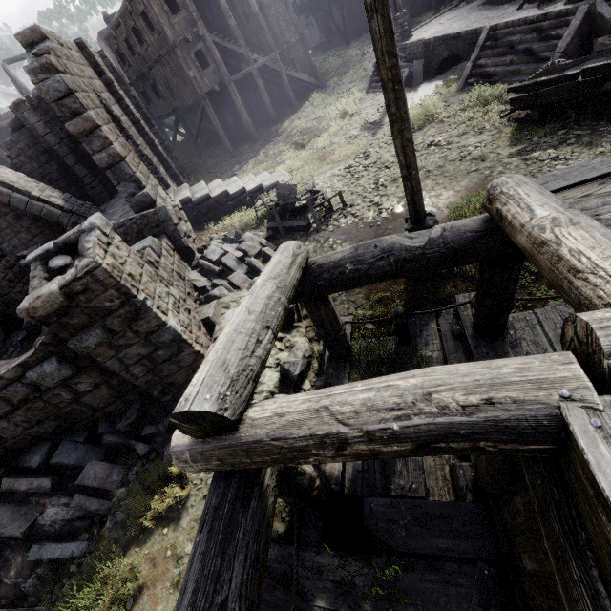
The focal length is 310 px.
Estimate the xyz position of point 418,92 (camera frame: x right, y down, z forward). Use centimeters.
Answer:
(559, -1054, 1509)

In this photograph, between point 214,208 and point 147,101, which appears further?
point 147,101

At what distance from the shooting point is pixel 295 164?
14961mm

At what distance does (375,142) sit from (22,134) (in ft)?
65.1

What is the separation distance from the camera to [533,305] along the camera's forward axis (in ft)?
16.8

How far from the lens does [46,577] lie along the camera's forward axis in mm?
4641

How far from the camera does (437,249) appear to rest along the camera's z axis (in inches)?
130

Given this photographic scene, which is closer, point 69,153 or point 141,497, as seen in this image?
point 141,497

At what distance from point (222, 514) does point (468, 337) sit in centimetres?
424

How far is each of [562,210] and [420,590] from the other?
3740 mm

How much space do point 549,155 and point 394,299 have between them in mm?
5822

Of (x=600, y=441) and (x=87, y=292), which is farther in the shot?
(x=87, y=292)

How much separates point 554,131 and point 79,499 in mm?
13600

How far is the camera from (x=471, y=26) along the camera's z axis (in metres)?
13.5

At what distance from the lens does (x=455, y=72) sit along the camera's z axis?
48.8 ft

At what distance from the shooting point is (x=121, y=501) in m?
5.30

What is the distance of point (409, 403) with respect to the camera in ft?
4.74

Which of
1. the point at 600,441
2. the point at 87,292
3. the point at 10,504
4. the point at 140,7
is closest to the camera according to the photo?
the point at 600,441

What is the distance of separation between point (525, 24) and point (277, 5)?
21005 millimetres

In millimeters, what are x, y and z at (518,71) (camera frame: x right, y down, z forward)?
(7634, -8385, 10930)

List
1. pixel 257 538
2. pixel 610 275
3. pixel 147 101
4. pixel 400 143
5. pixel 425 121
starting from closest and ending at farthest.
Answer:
pixel 610 275, pixel 257 538, pixel 400 143, pixel 425 121, pixel 147 101

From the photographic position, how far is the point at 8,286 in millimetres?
8516

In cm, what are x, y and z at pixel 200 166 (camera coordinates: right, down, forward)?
(-769, -1022, 2247)
